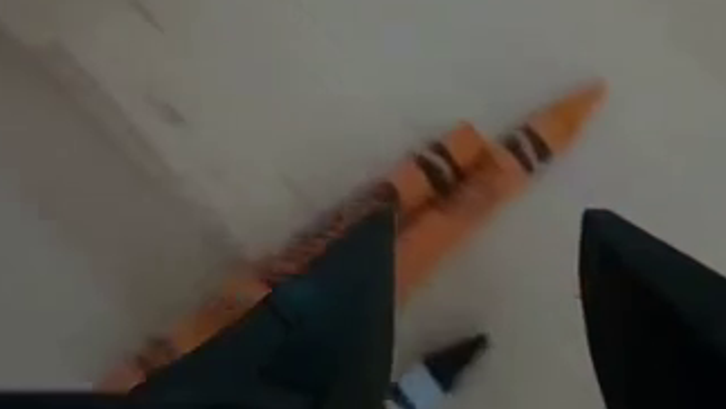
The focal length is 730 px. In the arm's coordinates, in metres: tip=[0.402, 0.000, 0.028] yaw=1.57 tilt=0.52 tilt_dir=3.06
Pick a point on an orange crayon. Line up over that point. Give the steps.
Orange crayon: pixel (443, 228)
Where the gripper would land: (470, 228)
Error right in the image ≈ -0.005 m
Error up in the image ≈ 0.000 m
Image right, in the arm's axes = (cos(yaw), sin(yaw)) = (cos(1.57), sin(1.57)) = (0.001, 1.000)
Image up, in the arm's axes = (-sin(yaw), cos(yaw)) = (-1.000, 0.001)
Move = error right × image right + error up × image up = -0.005 × (0.001, 1.000) + 0.000 × (-1.000, 0.001) = (0.000, -0.005) m
Goal = tip + move = (0.402, 0.000) + (0.000, -0.005) = (0.402, -0.005) m
Distance to move = √(0.000² + (-0.005)²) = 0.005 m
Lined up to begin with (within 0.02 m)? 0.005 < 0.02, so yes
